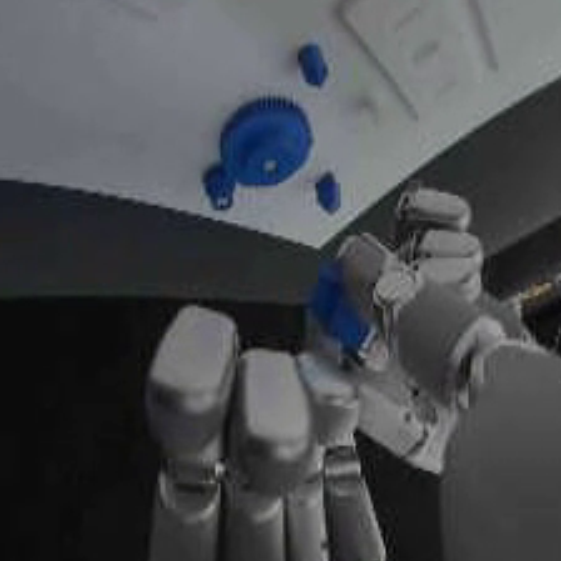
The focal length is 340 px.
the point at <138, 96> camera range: 0.179 m
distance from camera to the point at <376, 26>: 0.170 m
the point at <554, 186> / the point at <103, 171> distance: 0.547 m
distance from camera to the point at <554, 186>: 0.395 m
